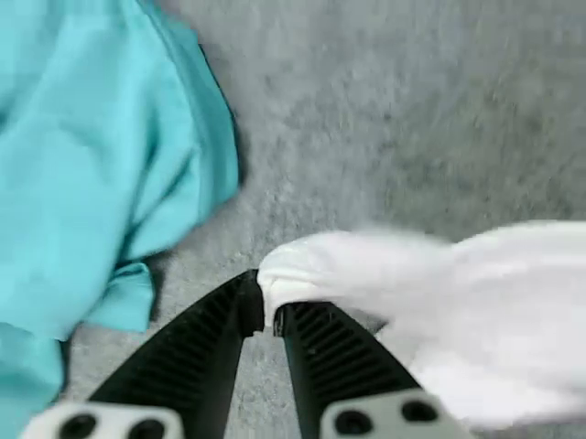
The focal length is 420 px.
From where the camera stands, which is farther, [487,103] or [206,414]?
[487,103]

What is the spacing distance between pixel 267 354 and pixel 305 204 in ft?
0.316

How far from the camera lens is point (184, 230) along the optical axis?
22.3cm

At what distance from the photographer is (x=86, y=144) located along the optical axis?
21.4 cm

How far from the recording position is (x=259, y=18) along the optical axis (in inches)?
8.64

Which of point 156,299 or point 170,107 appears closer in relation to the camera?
point 170,107

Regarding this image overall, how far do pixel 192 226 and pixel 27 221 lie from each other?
3.47 inches

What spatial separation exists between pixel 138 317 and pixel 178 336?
0.160 m

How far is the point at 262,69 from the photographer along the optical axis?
8.84 inches

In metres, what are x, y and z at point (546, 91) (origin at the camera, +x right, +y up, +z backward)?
(0.139, 0.066, -0.220)

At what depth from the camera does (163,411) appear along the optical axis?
0.075m

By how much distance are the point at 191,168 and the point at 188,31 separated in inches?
2.95

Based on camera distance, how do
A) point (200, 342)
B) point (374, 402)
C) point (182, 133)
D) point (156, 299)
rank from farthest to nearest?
point (156, 299) → point (182, 133) → point (200, 342) → point (374, 402)

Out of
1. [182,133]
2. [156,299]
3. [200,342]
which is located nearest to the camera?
[200,342]

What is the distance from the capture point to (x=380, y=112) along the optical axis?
0.226 metres

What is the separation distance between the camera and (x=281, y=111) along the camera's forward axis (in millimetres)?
228

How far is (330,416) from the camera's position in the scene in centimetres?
7.3

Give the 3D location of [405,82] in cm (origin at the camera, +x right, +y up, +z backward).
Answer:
(6.6, 7.1, -22.3)

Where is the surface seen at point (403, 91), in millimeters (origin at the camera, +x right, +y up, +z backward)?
(65, 67, -223)

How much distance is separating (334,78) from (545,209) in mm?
137

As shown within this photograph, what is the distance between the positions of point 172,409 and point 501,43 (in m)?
0.230

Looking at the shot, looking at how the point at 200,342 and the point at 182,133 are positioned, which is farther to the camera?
the point at 182,133

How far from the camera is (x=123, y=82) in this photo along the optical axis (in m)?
0.211
